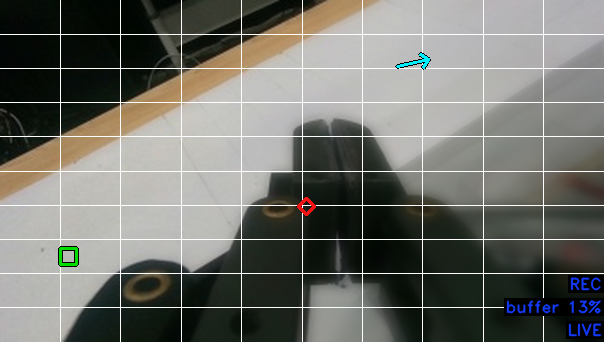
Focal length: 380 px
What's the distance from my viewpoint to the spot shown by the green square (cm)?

Around 23.4 cm

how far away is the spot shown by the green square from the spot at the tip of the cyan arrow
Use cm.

Around 28.5 cm

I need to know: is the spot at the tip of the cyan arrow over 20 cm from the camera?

Yes

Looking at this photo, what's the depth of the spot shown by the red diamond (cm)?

Around 8.1 cm

